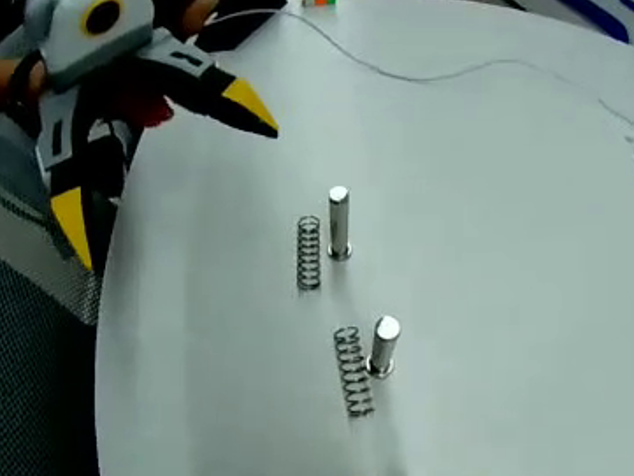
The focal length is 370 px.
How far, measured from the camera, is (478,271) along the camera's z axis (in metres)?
0.243

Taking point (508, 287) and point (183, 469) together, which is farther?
point (508, 287)

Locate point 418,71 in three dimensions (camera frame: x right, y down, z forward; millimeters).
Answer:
(110, -209, 413)

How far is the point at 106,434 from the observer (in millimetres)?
195

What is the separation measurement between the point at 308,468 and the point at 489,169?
0.280m

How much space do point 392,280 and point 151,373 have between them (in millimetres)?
175

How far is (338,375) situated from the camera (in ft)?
0.683

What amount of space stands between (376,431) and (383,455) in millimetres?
15

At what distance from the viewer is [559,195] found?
28.6cm

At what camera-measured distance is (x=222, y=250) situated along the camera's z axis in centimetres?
26.9

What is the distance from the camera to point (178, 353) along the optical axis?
0.224 m

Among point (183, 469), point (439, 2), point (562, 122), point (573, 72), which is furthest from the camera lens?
point (439, 2)

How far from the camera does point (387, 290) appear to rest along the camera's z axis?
0.239 meters

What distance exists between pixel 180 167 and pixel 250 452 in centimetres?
25.1

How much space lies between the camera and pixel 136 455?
18.7 cm

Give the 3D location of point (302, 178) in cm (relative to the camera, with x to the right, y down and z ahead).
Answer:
(-1.3, -4.9, 30.6)

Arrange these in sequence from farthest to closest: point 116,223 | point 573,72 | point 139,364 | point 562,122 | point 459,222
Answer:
point 573,72 → point 562,122 → point 116,223 → point 459,222 → point 139,364

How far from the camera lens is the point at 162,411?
0.203 meters

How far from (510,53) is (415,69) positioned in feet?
0.626

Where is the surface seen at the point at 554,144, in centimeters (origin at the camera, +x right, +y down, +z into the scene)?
(24.2, -11.3, 33.1)

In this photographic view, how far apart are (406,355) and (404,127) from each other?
224mm
